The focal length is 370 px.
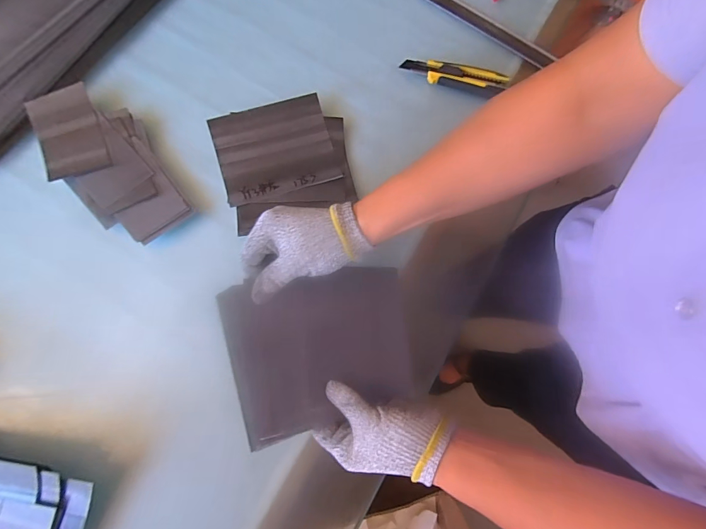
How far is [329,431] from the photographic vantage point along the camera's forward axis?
0.356 m

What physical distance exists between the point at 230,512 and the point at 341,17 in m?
0.659

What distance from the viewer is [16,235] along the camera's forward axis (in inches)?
17.99

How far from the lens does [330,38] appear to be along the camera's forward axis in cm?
54.0

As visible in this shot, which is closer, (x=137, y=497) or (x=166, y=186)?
(x=137, y=497)

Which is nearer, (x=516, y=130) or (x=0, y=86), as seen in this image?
(x=516, y=130)

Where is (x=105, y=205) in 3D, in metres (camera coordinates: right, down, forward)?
(-0.299, -0.071, 0.447)

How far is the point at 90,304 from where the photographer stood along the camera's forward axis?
1.420 ft

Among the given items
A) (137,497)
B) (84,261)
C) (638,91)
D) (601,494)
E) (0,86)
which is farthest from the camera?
(0,86)

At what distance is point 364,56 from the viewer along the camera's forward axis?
0.535m

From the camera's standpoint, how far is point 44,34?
1.657 feet

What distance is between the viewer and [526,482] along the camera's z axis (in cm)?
29.7

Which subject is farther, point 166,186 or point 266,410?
point 166,186

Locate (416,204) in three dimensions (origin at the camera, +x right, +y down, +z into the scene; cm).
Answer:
(5.6, -5.3, 32.6)

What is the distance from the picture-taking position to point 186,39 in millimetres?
533

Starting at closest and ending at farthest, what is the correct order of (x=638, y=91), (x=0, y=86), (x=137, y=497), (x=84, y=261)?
(x=638, y=91), (x=137, y=497), (x=84, y=261), (x=0, y=86)

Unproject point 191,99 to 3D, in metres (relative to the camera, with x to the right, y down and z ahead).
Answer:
(-0.224, -0.229, 0.512)

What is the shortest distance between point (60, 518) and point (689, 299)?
0.537 metres

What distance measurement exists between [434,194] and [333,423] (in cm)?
23.8

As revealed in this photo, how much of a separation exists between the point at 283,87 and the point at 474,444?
1.632 ft

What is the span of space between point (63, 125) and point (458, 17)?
57.4cm

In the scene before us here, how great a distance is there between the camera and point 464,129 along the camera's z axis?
0.309 metres
